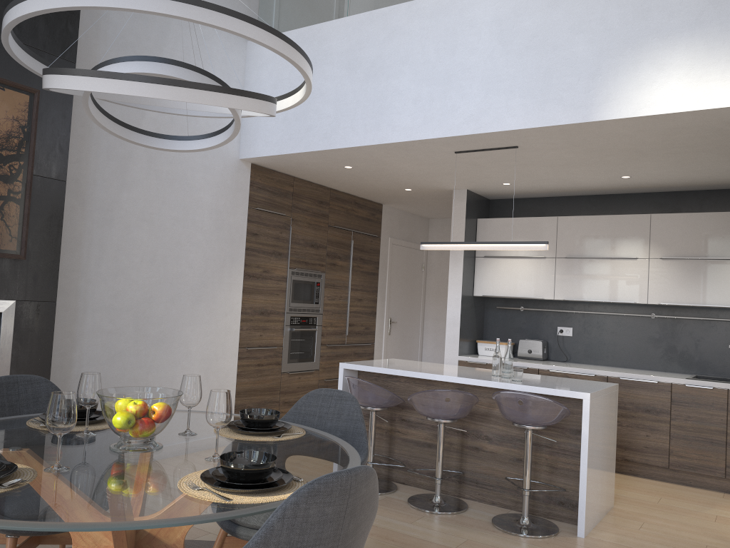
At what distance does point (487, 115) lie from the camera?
4265 mm

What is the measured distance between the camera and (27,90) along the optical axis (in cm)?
363

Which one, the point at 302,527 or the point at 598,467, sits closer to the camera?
the point at 302,527

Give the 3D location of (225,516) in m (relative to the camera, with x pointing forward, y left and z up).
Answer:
(1.51, 0.33, -0.58)

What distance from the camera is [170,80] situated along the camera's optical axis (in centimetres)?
183

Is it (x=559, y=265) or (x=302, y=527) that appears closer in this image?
(x=302, y=527)

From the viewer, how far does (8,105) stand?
3.54 m

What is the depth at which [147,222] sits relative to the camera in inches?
187

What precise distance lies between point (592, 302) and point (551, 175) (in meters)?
1.40

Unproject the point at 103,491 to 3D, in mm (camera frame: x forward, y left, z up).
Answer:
(1637, 677, -564)

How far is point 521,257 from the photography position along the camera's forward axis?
245 inches

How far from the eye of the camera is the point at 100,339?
443 centimetres

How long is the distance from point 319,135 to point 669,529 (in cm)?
370

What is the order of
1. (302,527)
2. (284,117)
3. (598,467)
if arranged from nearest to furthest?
1. (302,527)
2. (598,467)
3. (284,117)

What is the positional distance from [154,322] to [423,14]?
3.04 m

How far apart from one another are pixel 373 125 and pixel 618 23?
1.79 meters

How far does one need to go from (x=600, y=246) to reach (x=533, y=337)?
3.83 feet

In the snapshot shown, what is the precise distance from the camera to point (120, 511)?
4.91 ft

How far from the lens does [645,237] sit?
561 cm

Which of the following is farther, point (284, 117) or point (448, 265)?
point (448, 265)

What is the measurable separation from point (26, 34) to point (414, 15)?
2.57m

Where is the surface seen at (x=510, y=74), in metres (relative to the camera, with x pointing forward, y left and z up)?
(4.20, -0.97, 1.32)

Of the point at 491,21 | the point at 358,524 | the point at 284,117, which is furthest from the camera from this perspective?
the point at 284,117
